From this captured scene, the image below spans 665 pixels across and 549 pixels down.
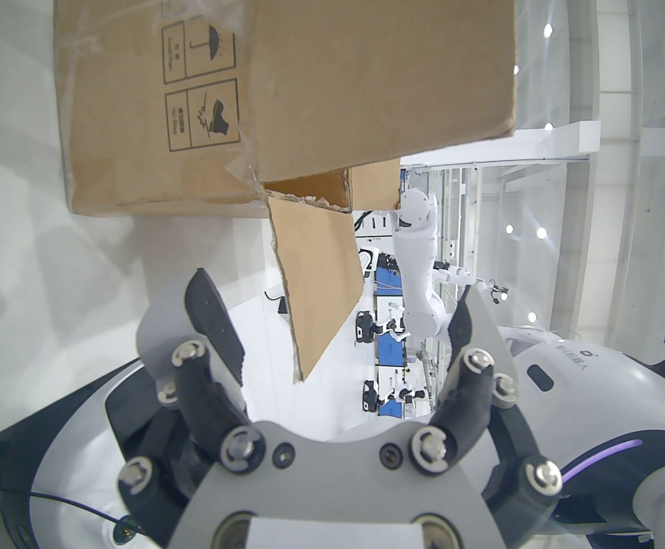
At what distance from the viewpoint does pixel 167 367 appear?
0.279 ft

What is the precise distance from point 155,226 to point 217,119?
0.553ft

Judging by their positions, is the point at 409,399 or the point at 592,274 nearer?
the point at 592,274

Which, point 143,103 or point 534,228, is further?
point 534,228

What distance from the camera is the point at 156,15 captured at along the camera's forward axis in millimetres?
133

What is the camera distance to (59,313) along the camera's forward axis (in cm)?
17.7

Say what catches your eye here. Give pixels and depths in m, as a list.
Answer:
- box (364, 74): 0.095 m

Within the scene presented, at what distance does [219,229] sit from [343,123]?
29.3cm

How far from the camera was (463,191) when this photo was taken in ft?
20.410

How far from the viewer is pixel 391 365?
6.157m

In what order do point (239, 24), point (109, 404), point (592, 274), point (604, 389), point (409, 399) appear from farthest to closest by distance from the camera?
point (409, 399) > point (592, 274) > point (109, 404) > point (604, 389) > point (239, 24)

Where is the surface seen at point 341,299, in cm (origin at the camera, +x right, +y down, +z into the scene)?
(1.0, 2.6, 26.5)

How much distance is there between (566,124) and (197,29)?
5.831m

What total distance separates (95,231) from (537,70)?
655.6 centimetres

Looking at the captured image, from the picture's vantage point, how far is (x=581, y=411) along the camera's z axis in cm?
31.6

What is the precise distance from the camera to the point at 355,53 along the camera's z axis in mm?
96

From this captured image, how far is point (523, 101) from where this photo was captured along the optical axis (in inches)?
178.53

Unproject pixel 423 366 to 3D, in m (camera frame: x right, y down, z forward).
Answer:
(2.320, 2.336, 6.391)
